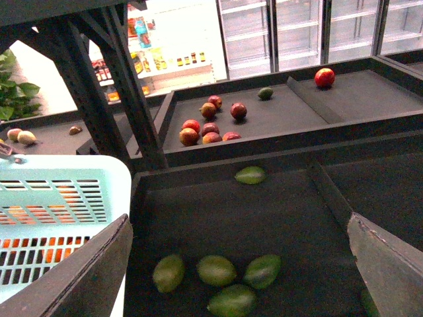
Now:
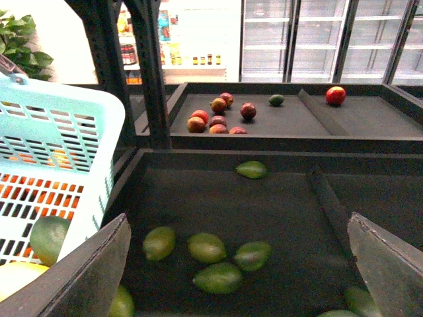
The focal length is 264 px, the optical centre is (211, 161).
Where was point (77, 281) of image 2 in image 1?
on the gripper
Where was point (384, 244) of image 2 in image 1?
on the gripper
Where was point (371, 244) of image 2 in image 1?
on the gripper
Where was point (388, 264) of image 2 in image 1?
on the gripper
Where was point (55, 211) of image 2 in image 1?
hidden
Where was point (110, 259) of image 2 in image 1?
on the gripper
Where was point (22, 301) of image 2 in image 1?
on the gripper
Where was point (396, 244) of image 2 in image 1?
on the gripper
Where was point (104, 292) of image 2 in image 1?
on the gripper
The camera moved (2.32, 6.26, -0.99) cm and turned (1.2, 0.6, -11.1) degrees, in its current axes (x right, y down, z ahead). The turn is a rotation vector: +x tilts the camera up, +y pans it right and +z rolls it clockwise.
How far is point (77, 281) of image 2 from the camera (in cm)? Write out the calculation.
In image 1: it moves with the camera, so can't triangulate
Depth by eye: about 6.8 cm
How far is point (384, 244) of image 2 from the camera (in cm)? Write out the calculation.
In image 1: it moves with the camera, so can't triangulate
Depth by eye: about 7.9 cm
